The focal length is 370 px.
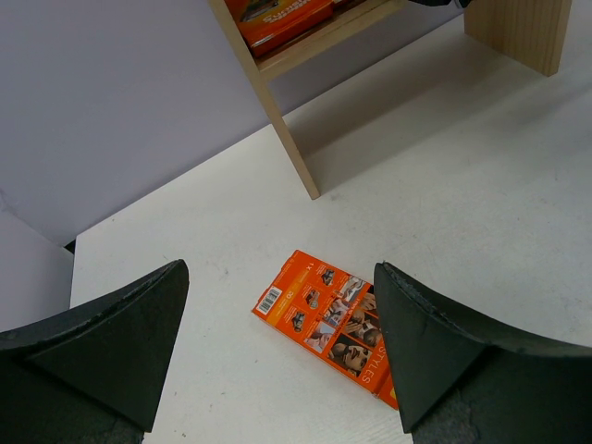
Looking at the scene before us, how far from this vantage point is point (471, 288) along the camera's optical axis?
15.25 inches

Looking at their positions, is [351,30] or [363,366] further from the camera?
[351,30]

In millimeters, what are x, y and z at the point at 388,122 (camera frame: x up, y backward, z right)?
(168, -587, 152)

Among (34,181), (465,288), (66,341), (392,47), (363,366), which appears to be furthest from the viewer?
(392,47)

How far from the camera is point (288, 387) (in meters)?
0.398

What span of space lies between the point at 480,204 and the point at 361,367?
0.245 metres

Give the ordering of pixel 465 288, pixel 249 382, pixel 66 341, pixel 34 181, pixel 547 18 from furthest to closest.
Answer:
pixel 34 181 > pixel 547 18 > pixel 249 382 > pixel 465 288 > pixel 66 341

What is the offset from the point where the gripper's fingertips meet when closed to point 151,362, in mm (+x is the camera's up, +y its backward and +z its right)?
(-24, 39, -39)

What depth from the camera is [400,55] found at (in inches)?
26.91

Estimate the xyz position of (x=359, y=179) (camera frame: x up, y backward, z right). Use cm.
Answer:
(6.8, -53.7, 9.6)

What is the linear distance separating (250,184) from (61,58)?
333 mm

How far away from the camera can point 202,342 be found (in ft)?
1.554

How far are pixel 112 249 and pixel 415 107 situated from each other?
1.916 feet

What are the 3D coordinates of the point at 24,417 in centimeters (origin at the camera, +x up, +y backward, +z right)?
(-3.3, -6.1, -4.6)

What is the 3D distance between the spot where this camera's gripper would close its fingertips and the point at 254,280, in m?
0.360

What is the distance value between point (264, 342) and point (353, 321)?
0.120m

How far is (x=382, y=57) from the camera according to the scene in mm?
698

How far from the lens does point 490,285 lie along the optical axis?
0.381 meters

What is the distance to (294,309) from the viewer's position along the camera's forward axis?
0.424 metres

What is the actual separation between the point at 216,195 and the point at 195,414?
1.155 feet

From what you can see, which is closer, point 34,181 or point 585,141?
point 585,141

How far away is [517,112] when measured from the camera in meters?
0.503

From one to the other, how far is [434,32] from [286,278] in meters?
0.563

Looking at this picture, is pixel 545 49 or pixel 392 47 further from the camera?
pixel 392 47

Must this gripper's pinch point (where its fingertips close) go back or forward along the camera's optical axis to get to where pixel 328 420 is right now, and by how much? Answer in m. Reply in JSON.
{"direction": "forward", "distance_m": 0.214}

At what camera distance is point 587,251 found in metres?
0.365

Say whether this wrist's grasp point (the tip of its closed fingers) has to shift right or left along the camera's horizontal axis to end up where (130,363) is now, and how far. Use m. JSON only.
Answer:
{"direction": "left", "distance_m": 0.039}
